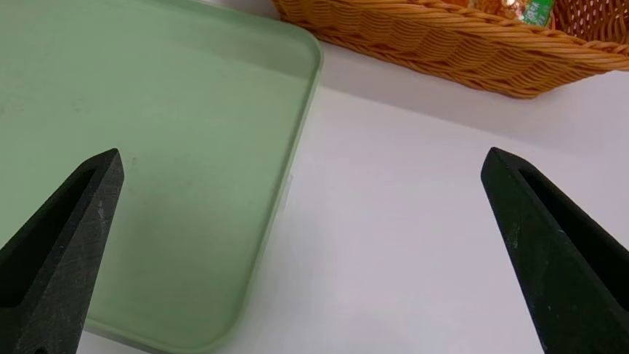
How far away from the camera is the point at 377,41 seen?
0.38m

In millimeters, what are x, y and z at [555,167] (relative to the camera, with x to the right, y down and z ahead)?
(180, -7, 378)

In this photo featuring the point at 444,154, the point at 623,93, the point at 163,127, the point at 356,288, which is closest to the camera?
the point at 356,288

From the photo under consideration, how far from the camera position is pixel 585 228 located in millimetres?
92

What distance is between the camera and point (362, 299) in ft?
1.00

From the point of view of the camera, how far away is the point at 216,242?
30.8cm

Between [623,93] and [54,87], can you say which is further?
[623,93]

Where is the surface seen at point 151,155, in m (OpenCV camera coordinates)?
(-0.118, -0.015, 0.330)

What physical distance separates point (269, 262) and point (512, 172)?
0.22m

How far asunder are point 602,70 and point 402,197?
0.491 ft

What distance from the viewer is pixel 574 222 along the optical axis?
0.308 feet

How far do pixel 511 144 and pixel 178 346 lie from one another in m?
0.29

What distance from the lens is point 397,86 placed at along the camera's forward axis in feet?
1.29

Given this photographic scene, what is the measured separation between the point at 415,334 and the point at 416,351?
11 mm

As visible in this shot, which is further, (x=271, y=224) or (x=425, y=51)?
(x=425, y=51)

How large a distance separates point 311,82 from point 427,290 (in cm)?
18.0

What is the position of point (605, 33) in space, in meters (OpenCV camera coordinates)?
(0.209, -0.104, 0.368)

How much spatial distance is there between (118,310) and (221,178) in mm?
111

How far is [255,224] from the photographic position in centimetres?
31.8

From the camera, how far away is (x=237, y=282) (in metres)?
0.30

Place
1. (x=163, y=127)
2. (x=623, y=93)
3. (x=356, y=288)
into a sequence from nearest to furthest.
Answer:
(x=356, y=288)
(x=163, y=127)
(x=623, y=93)

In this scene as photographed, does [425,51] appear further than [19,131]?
Yes

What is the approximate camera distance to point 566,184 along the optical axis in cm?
37.1
